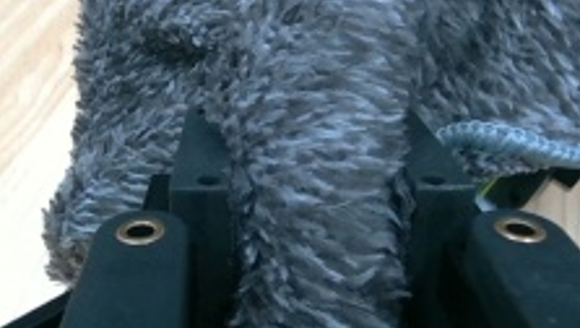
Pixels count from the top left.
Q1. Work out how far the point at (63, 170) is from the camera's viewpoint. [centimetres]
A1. 23.1 centimetres.

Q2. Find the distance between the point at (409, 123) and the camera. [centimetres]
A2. 9.9 centimetres.

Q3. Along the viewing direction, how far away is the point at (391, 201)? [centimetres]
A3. 8.5 centimetres.

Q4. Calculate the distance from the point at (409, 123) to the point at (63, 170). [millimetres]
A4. 175 millimetres.

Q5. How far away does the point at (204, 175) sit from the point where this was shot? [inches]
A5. 3.3 inches.

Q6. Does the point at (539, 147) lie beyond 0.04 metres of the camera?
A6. Yes.

